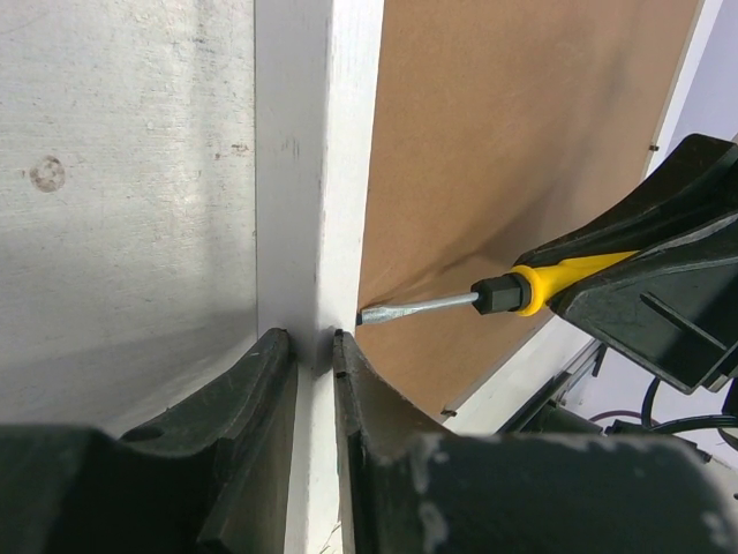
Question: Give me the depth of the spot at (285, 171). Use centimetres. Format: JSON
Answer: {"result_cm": 12.9}

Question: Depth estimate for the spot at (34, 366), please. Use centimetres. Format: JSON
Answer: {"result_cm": 10.2}

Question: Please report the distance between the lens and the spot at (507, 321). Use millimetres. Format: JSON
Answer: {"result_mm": 316}

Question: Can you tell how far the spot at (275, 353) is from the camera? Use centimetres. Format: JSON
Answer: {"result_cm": 11.7}

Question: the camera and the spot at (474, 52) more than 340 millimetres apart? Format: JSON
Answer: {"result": false}

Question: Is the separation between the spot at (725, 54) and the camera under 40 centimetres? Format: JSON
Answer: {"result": false}

